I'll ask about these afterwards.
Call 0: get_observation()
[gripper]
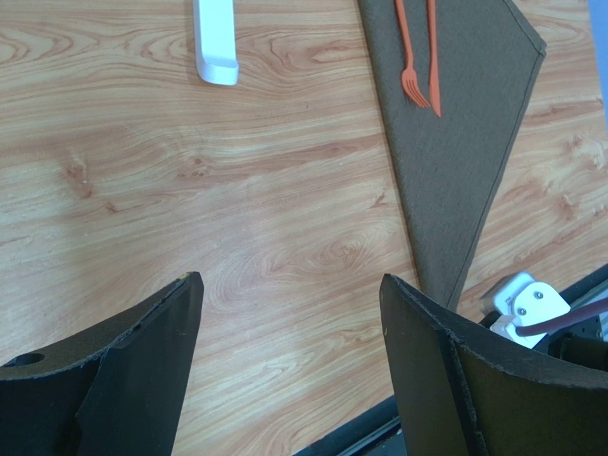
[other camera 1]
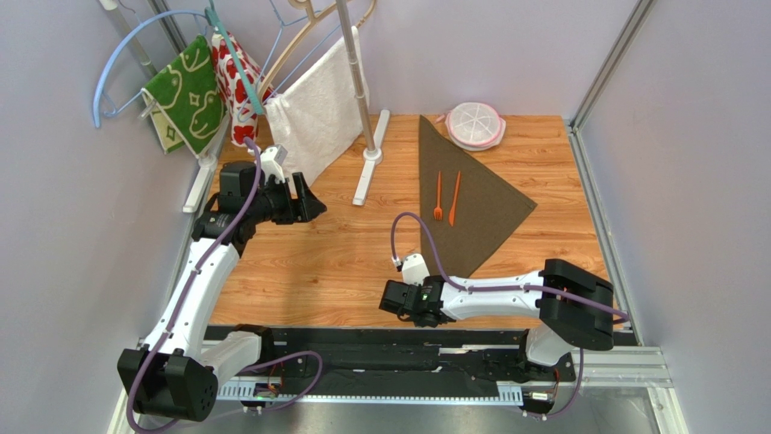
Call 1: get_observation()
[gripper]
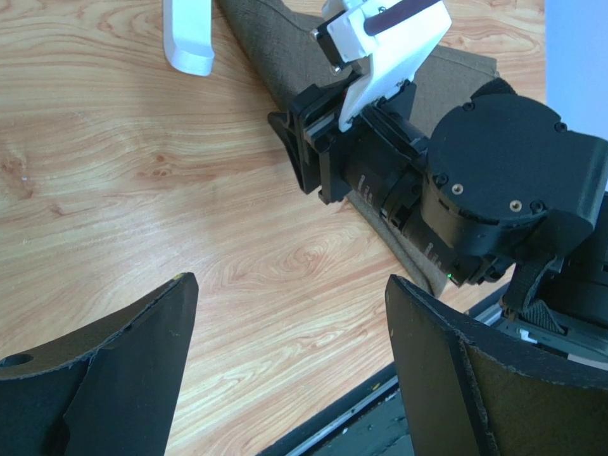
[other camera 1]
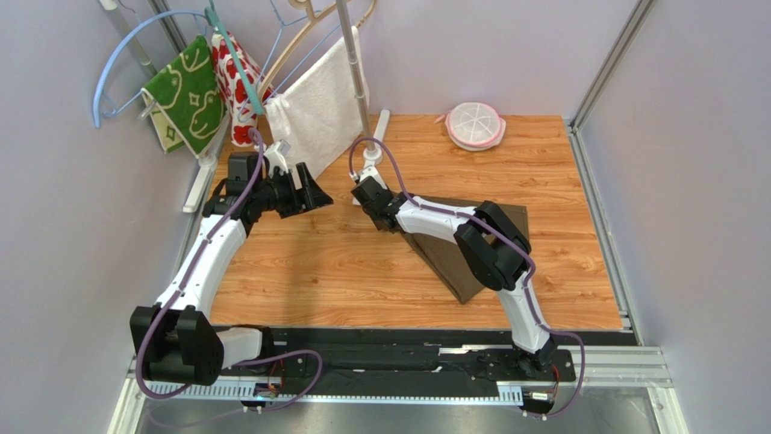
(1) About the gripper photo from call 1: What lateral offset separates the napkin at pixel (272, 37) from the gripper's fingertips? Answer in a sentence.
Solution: Centering the tool tip on the napkin at pixel (272, 37) calls for a sideways translation of 1.9 cm left.
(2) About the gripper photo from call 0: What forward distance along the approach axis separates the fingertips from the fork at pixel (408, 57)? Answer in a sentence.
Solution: Measured along the approach axis, the fingertips are short of the fork at pixel (408, 57) by 36.0 cm.
